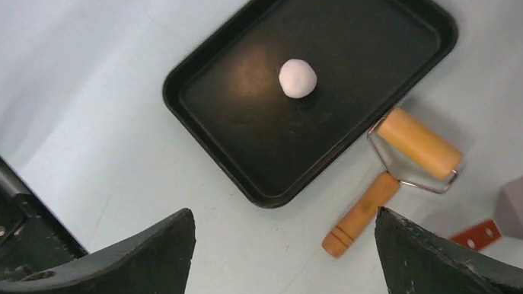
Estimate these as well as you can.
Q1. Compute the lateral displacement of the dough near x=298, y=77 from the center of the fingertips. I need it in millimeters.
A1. The left-right offset of the dough near x=298, y=77 with respect to the end effector is 15 mm right.

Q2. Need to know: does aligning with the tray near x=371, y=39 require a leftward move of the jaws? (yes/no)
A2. No

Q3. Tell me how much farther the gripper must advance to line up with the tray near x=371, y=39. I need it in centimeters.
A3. The forward distance from the fingertips along the gripper's axis to the tray near x=371, y=39 is 34.1 cm.

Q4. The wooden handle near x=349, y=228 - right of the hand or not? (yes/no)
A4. Yes

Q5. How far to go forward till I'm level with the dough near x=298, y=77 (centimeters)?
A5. For the fingertips to be even with the dough near x=298, y=77, the arm must advance 27.2 cm.

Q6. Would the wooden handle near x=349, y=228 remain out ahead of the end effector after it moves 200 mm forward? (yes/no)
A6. No

